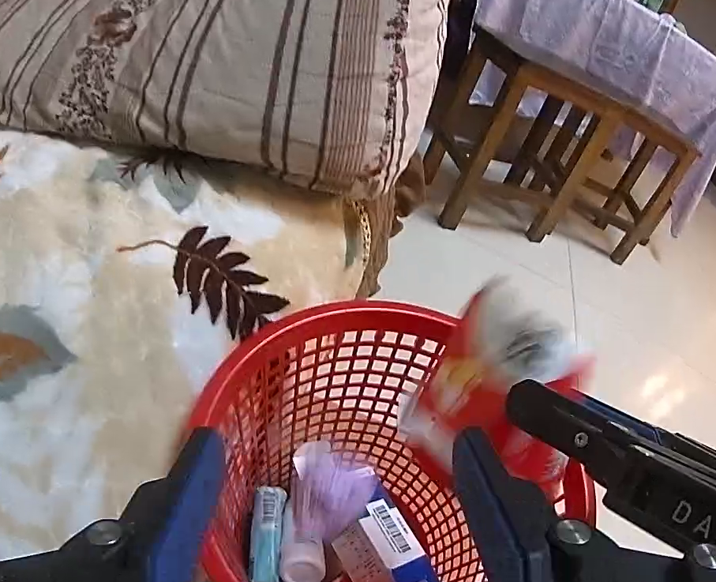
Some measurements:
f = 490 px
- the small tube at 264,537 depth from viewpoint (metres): 0.282
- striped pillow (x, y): 200,31
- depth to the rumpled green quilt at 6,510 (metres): no rumpled green quilt in this image
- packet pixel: 494,378
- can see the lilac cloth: yep
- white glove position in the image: white glove not visible
